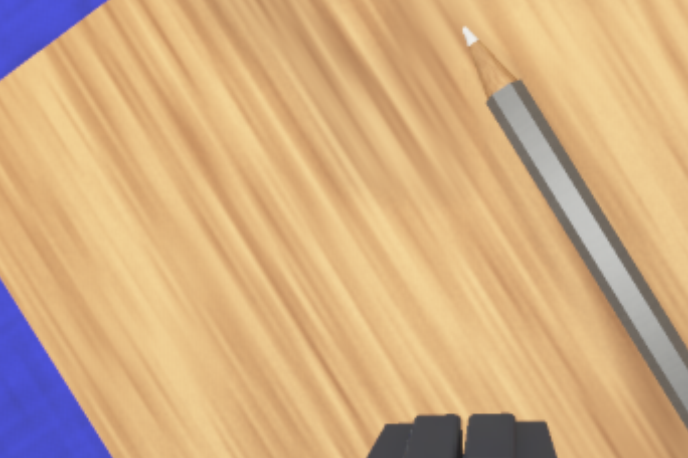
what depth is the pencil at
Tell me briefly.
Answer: Along the camera's viewing axis, the pencil is 170 millimetres out.
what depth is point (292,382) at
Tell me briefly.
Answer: Along the camera's viewing axis, point (292,382) is 189 millimetres out.
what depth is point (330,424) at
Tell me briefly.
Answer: Along the camera's viewing axis, point (330,424) is 188 millimetres out.
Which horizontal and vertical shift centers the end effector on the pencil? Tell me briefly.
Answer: Before approaching the pencil, the arm must first move 27 millimetres right and 17 millimetres up.
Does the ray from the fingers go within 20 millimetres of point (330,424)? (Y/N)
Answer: N
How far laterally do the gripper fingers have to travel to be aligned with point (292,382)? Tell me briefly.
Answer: Laterally, point (292,382) lies away from the gripper tips by 38 millimetres left.
